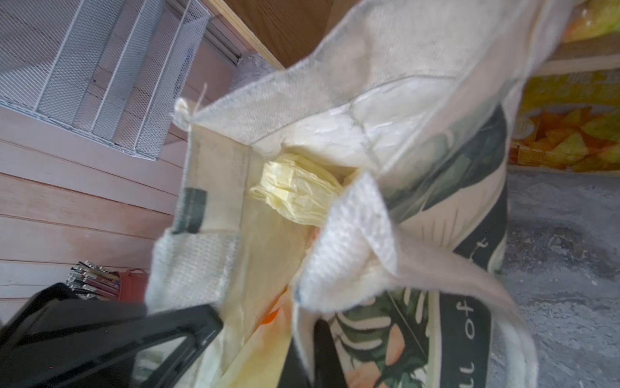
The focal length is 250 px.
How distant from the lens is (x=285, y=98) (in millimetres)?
98

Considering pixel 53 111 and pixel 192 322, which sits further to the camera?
pixel 53 111

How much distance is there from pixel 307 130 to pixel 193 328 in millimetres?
103

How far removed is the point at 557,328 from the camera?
23.0 centimetres

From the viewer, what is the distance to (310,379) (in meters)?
0.068

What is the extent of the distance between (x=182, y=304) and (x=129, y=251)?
0.619 m

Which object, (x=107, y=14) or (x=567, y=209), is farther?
(x=107, y=14)

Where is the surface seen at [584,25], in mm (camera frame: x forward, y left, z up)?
(122, -133, 76)

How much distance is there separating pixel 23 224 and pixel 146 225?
8.06 inches

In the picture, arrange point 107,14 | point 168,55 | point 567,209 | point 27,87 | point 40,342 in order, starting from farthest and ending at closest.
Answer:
point 168,55 → point 107,14 → point 27,87 → point 567,209 → point 40,342

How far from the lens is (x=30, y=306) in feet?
0.430

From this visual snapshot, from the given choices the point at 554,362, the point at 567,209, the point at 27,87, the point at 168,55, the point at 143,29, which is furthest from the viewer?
the point at 168,55

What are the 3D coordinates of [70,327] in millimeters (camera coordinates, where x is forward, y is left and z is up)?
(111, 107, -56)

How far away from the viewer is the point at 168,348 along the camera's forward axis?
12.2cm

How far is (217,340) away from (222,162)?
0.085m

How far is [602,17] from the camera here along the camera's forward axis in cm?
11.8

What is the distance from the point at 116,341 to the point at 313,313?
87 mm

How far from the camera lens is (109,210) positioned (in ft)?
1.825

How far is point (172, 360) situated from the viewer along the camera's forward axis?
0.121 m

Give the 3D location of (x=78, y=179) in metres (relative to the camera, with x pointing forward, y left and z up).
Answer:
(0.506, 0.474, 0.029)

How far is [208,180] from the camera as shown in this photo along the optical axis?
11.2 centimetres

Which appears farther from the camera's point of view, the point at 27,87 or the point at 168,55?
the point at 168,55

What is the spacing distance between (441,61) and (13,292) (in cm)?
73.9
